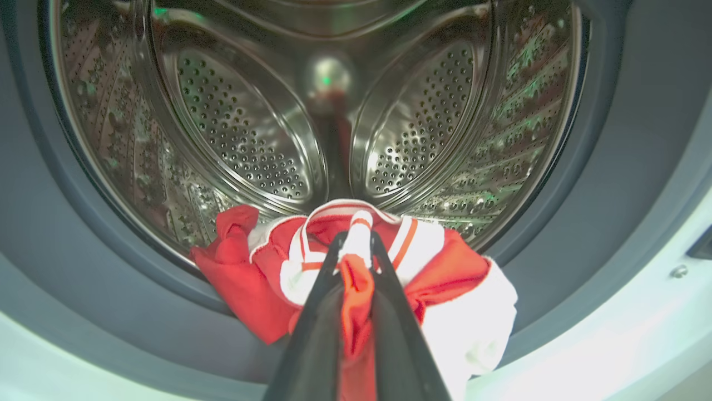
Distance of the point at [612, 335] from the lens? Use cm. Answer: 14.7 cm
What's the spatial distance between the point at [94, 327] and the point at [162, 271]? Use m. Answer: 0.056 m
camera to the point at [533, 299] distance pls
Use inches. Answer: 5.6 in
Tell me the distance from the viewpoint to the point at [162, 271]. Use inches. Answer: 7.7 in
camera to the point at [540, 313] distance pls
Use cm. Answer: 13.5 cm
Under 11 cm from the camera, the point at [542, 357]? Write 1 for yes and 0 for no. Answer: 0
